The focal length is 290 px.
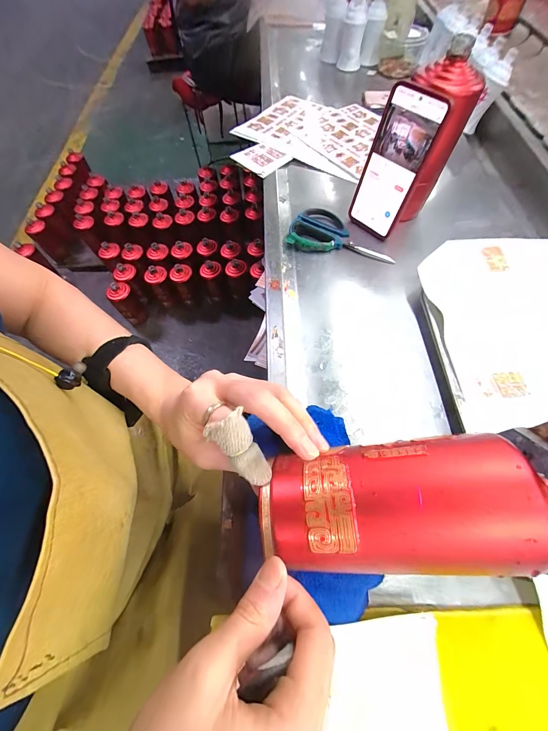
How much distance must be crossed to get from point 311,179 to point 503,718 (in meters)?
0.712

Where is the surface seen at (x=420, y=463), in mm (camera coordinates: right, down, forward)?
(95, 63, 188)

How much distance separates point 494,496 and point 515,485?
1.4cm

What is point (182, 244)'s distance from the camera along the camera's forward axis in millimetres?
1067

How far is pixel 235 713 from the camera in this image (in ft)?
0.418

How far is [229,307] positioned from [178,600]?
953mm

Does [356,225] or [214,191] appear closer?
[356,225]

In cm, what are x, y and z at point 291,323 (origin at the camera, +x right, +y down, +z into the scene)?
(2.3, -5.6, 38.5)

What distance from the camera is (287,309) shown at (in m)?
0.395

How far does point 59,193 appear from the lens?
1.319m

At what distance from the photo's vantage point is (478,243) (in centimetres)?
40.3

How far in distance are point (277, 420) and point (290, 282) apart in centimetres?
28.2

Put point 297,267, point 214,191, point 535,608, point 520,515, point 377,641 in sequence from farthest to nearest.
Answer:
point 214,191 → point 297,267 → point 535,608 → point 377,641 → point 520,515

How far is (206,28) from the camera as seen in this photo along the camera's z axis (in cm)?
111.1

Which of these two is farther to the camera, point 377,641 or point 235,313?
point 235,313

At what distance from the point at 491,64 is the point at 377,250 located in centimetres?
54.1

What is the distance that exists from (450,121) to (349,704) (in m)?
0.579

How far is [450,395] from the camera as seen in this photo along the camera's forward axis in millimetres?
330

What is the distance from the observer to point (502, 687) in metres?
0.226

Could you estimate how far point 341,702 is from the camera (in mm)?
209

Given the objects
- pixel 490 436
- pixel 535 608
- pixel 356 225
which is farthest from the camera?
pixel 356 225

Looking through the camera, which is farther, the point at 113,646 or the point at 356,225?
the point at 356,225

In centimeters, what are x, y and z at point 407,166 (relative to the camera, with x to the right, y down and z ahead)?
(17.9, -26.7, 38.9)
